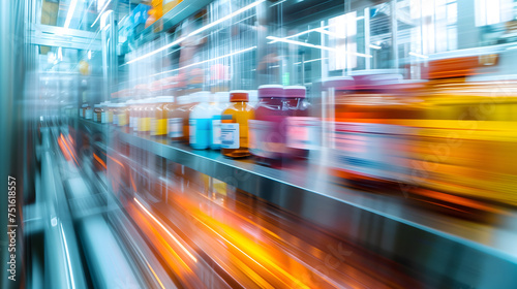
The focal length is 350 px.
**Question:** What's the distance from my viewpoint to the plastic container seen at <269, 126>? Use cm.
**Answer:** The depth is 49.3 cm.

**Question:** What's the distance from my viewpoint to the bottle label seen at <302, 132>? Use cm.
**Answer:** The depth is 45.8 cm.

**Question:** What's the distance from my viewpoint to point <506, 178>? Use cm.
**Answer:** The depth is 28.3 cm.

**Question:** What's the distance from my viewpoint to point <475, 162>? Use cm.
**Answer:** The depth is 29.6 cm.

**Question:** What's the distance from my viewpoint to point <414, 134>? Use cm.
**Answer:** The depth is 32.5 cm.

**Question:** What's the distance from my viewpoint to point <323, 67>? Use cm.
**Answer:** The depth is 72.7 cm.

